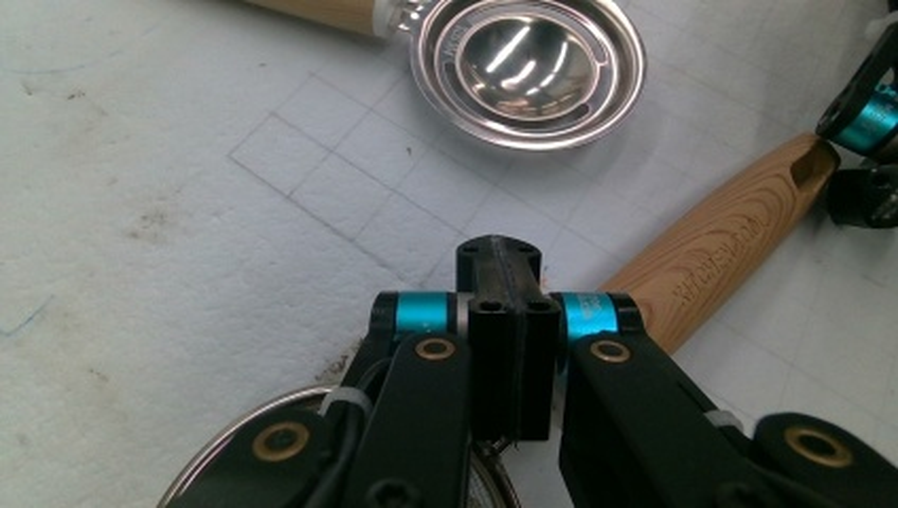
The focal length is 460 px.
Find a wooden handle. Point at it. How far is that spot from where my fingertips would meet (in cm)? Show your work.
Where the fingertips would meet: pixel (488, 283), depth ≈ 11.4 cm
Wooden handle: pixel (719, 248), depth ≈ 11.4 cm
Forward = object depth - fingertip depth = 11.4 - 11.4 = 0.0 cm
Right of the fingertips ≈ 5.7 cm
Down from the fingertips ≈ -0.9 cm
Total distance = √(forward² + right² + down²) = √(0.0² + 5.7² + (-0.9)²) = 5.8 cm
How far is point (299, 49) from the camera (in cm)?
15.6
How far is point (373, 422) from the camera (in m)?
0.056
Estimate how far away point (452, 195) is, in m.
0.138
